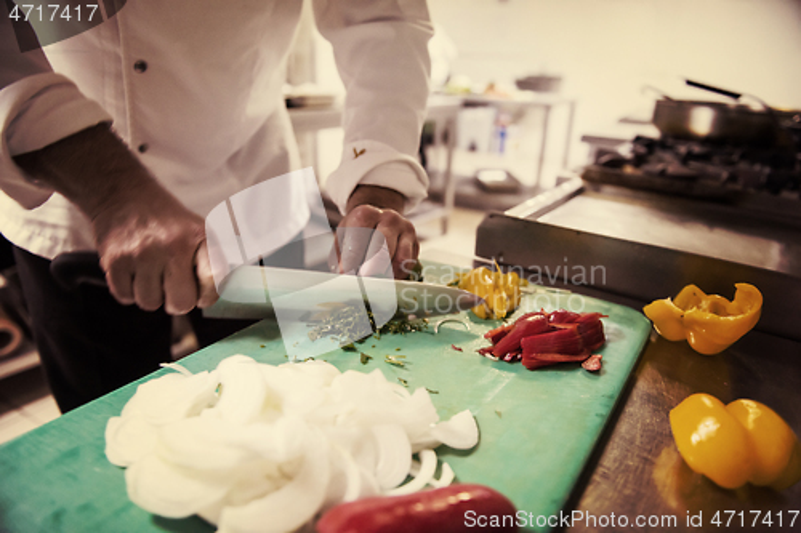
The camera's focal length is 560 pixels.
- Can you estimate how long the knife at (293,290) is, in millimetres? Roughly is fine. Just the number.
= 402
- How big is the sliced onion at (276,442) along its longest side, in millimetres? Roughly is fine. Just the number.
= 235
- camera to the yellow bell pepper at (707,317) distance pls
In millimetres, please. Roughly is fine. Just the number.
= 482
